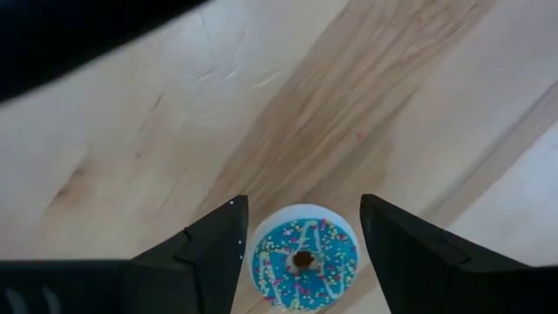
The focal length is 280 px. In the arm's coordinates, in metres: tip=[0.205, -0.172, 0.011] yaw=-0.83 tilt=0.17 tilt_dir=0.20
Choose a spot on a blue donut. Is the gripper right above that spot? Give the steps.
Blue donut: pixel (303, 260)
Going straight down, the gripper lands at: (299, 191)
Gap right in the picture ≈ 0.000 m
Gap up in the picture ≈ -0.025 m
Picture right, in the arm's axes = (cos(yaw), sin(yaw)) = (cos(-0.83), sin(-0.83)) = (0.675, -0.738)
Picture up, in the arm's axes = (-sin(yaw), cos(yaw)) = (0.738, 0.675)
Move = gap right × picture right + gap up × picture up = 0.000 × (0.675, -0.738) + (-0.025) × (0.738, 0.675) = (-0.018, -0.017) m
New position = tip + move = (0.205, -0.172) + (-0.018, -0.017) = (0.187, -0.189) m
Distance to move = √((-0.018)² + (-0.017)²) = 0.025 m
Lined up (within 0.02 m)? 0.025 ≥ 0.02, so no
